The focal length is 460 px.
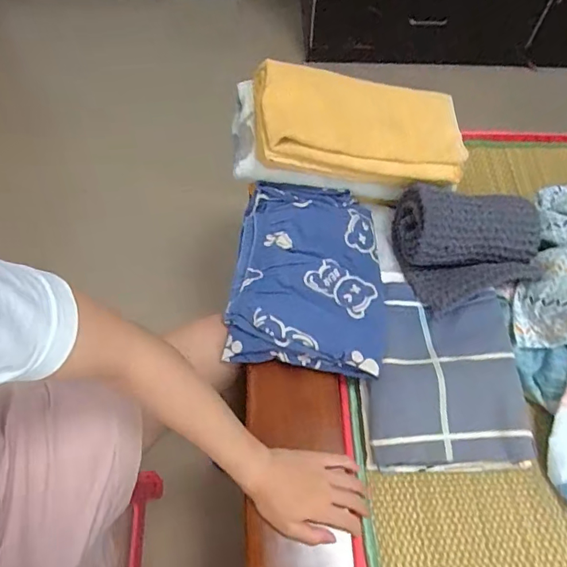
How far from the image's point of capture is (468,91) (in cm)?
186.1

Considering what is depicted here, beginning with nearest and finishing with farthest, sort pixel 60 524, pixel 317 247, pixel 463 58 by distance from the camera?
pixel 60 524 → pixel 317 247 → pixel 463 58

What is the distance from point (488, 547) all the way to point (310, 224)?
465 mm

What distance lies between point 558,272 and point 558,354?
0.356ft

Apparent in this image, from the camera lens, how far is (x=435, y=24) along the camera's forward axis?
5.166 feet

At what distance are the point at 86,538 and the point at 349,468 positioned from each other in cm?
29.0

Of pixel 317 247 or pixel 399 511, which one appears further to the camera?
pixel 317 247

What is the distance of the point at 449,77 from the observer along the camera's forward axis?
1.79 m

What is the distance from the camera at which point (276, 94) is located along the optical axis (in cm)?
61.7

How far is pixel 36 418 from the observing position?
0.48 m

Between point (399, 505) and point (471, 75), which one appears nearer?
point (399, 505)

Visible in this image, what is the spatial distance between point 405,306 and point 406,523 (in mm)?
273

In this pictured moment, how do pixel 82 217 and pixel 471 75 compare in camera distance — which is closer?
pixel 82 217

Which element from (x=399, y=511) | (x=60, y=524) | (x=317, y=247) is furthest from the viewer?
(x=317, y=247)

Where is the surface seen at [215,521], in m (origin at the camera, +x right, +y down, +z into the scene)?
(-0.148, 0.516, 0.989)

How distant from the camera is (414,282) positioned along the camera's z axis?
2.165ft

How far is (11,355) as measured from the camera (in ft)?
0.92

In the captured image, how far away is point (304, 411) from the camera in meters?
0.60

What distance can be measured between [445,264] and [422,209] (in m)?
0.10

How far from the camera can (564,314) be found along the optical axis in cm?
58.2

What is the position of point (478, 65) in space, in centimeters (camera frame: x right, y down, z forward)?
(75.1, -83.6, 174.9)

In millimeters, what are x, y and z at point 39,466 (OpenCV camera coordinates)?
(-248, 186, 463)

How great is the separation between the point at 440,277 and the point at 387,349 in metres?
0.15
